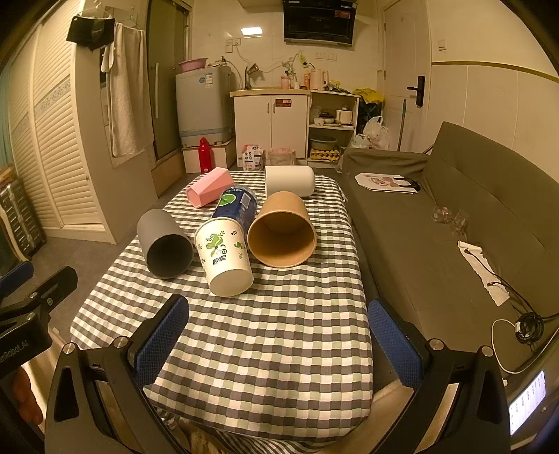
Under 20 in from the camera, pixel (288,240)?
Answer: Yes.
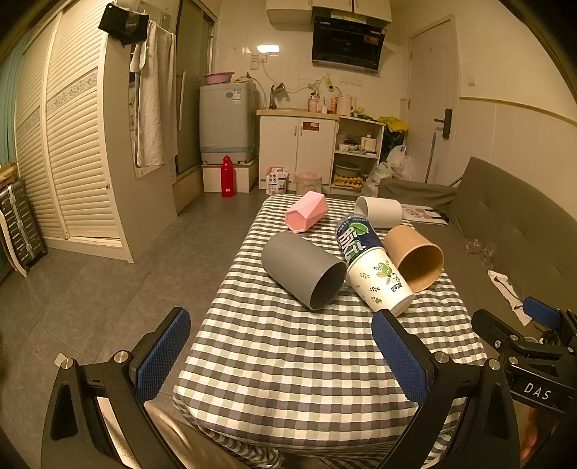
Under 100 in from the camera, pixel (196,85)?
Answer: Yes.
